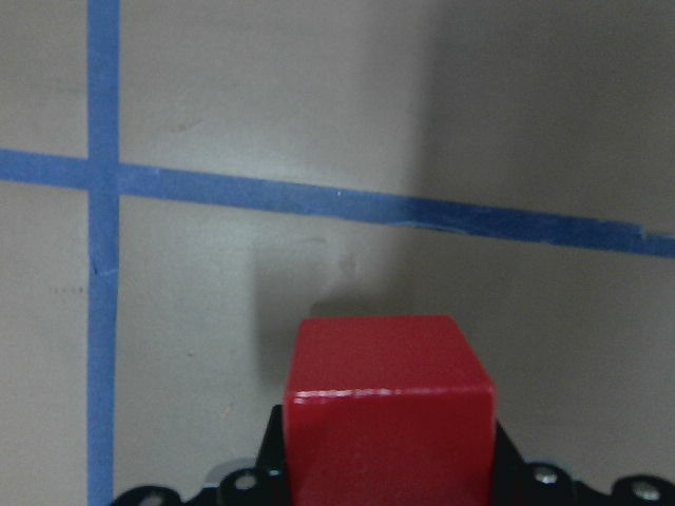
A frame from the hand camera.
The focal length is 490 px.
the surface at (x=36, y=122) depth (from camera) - 15.6 cm
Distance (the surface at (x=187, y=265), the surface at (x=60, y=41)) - 7.9 cm
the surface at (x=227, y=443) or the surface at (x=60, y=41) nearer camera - The surface at (x=60, y=41)
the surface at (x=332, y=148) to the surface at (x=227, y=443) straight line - 11.4 cm
